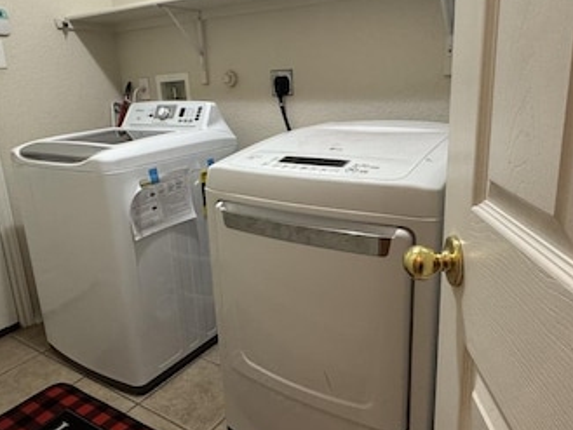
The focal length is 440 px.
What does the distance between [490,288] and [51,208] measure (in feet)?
5.32

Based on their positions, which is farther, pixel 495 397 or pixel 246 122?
pixel 246 122

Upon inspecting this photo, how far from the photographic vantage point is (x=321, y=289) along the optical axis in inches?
42.7

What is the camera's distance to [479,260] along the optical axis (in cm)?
51

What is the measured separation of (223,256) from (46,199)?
84 centimetres

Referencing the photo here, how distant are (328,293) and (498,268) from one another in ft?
2.11

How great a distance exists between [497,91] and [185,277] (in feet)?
5.04

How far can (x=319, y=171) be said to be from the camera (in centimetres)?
104

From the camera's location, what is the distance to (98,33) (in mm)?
2355

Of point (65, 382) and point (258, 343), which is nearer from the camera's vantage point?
point (258, 343)

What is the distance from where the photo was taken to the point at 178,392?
5.80ft

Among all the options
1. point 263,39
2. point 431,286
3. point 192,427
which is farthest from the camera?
point 263,39

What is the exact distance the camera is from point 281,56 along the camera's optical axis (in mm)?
1857

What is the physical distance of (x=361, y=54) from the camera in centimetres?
166

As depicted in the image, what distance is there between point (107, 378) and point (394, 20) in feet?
5.89

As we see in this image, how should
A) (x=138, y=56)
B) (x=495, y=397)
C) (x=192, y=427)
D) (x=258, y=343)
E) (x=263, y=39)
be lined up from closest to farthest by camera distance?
(x=495, y=397) → (x=258, y=343) → (x=192, y=427) → (x=263, y=39) → (x=138, y=56)

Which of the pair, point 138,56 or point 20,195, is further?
point 138,56

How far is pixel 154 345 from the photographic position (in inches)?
68.4

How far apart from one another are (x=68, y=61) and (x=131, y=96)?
353 millimetres

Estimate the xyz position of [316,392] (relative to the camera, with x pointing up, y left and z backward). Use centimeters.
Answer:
(-47, -8, -119)

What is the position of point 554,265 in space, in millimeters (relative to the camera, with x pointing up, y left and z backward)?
(-41, -222, -361)

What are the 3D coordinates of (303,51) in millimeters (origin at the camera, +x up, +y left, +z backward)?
(684, -72, -1795)

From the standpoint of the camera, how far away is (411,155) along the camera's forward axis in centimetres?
107
